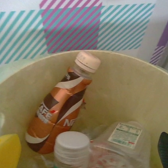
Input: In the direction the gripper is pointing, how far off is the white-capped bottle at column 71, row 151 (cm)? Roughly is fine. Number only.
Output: 5
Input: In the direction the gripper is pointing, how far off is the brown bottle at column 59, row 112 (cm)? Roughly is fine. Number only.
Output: 10
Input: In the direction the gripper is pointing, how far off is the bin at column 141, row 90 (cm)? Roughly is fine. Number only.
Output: 15
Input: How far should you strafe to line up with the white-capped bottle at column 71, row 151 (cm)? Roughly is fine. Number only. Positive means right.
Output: -2
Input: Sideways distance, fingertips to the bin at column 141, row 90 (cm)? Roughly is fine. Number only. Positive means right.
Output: +8
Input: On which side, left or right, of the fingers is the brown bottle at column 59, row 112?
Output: left
